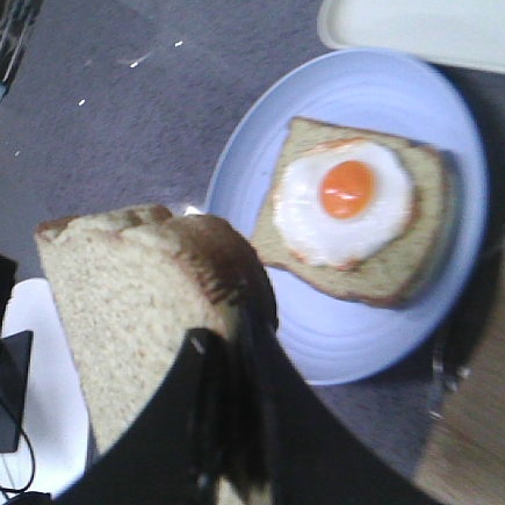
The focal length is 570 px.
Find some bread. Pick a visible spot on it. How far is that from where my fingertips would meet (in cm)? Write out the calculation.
Where the fingertips would meet: at (233, 369), depth ≈ 11.7 cm
Bread: at (383, 281), depth ≈ 31.7 cm
Forward = object depth - fingertip depth = 31.7 - 11.7 = 20.0 cm
Right of the fingertips ≈ 8.8 cm
Down from the fingertips ≈ 0.6 cm
Total distance = √(forward² + right² + down²) = √(20.0² + 8.8² + 0.6²) = 21.9 cm
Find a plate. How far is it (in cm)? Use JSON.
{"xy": [337, 341], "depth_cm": 35.2}
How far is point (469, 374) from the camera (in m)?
0.28
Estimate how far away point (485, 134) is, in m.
0.33
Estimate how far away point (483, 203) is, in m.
0.29
